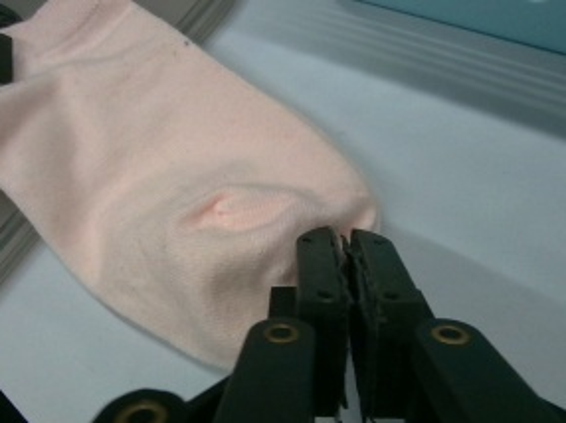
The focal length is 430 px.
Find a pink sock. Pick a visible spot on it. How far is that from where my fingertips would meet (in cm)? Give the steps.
Where the fingertips would meet: at (337, 262), depth ≈ 11.2 cm
Pink sock: at (153, 186), depth ≈ 12.8 cm
Ahead = object depth - fingertip depth = 12.8 - 11.2 = 1.6 cm
Right of the fingertips ≈ -5.4 cm
Down from the fingertips ≈ -2.2 cm
Distance = sqrt(ahead^2 + right^2 + down^2) = sqrt(1.6^2 + (-5.4)^2 + (-2.2)^2) = 6.0 cm
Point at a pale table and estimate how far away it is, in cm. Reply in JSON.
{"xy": [529, 228], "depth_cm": 10.9}
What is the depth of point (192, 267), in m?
0.10
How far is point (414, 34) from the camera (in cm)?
14.5
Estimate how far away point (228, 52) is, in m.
0.16
